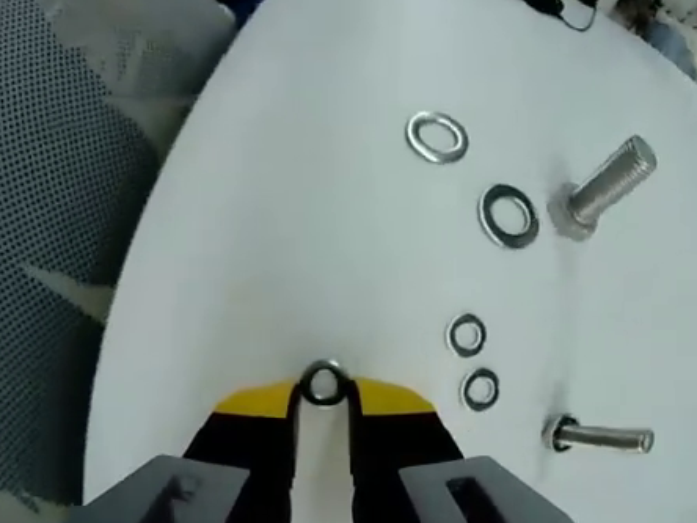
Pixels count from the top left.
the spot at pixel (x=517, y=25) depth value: 0.224 metres.
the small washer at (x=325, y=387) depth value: 0.127 metres.
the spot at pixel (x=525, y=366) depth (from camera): 0.133 metres.
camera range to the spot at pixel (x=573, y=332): 0.139 metres.
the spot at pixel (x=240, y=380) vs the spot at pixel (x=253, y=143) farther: The spot at pixel (x=253, y=143).
